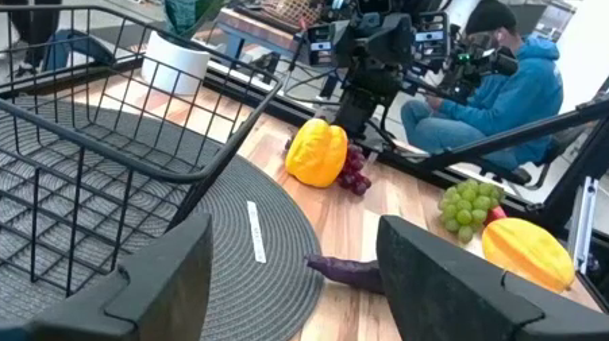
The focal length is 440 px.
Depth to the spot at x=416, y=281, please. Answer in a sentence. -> That's 8.8 cm.
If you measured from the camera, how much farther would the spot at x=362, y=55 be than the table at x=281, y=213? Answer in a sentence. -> The gap is 21.5 cm.
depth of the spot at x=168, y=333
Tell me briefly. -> Depth: 7.0 cm.
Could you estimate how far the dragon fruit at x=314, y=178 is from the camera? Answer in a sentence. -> This image doesn't seem to have a dragon fruit in it.
